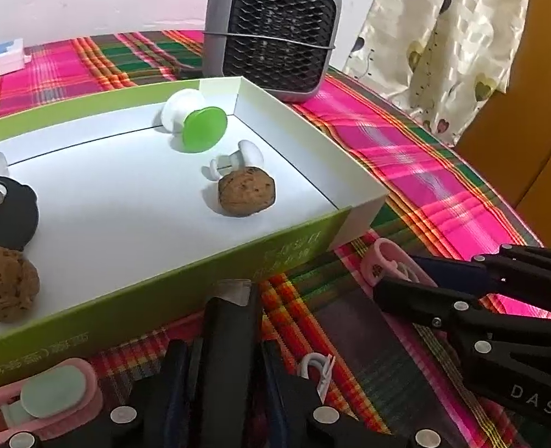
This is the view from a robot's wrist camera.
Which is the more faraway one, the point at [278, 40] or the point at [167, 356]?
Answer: Farther: the point at [278, 40]
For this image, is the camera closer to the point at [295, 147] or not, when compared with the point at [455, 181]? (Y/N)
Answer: Y.
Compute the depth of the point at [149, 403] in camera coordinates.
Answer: Its depth is about 7.5cm.
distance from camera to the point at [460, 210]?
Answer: Estimated at 27.4cm.
